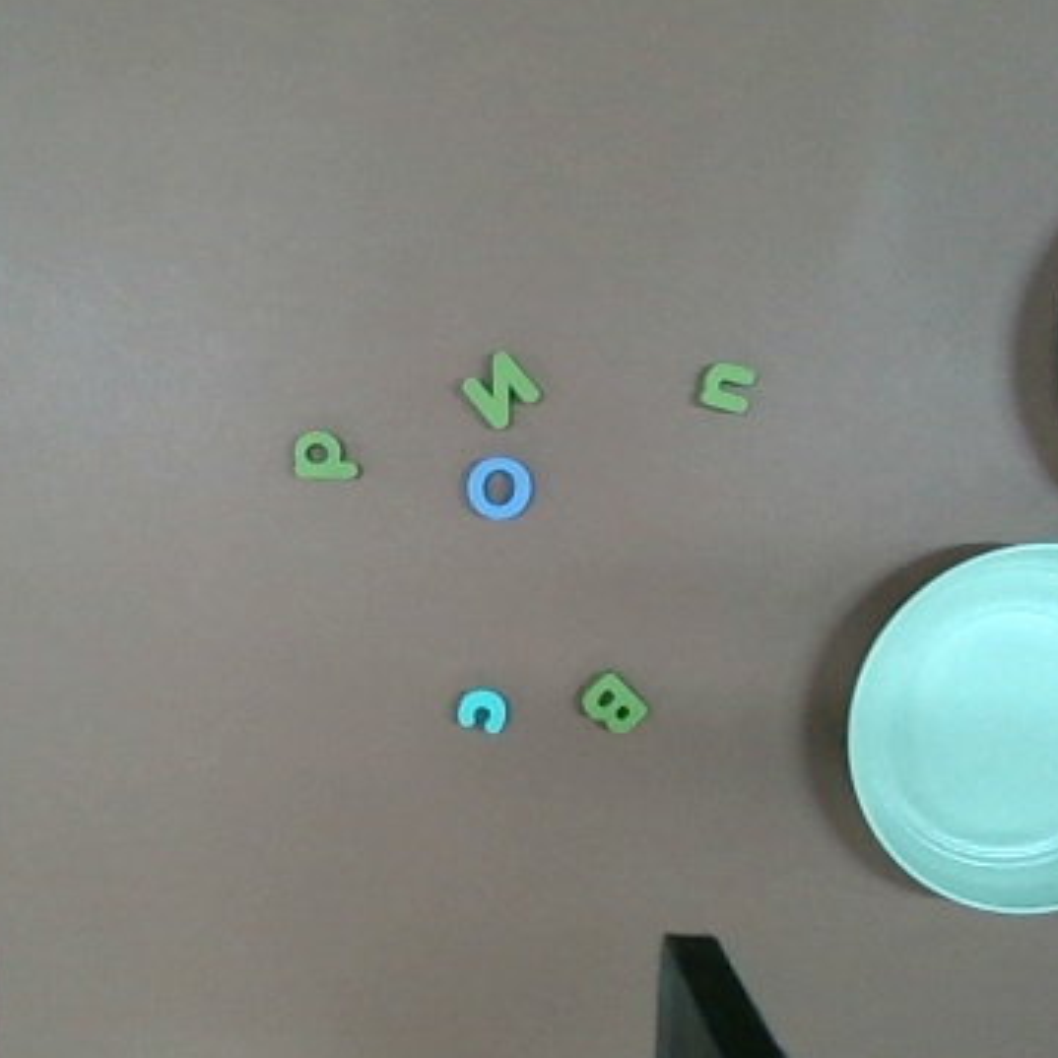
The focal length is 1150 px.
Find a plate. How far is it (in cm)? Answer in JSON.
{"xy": [1032, 722], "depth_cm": 61.5}
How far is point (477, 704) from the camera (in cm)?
60.8
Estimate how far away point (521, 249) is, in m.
0.593
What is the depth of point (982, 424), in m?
0.605
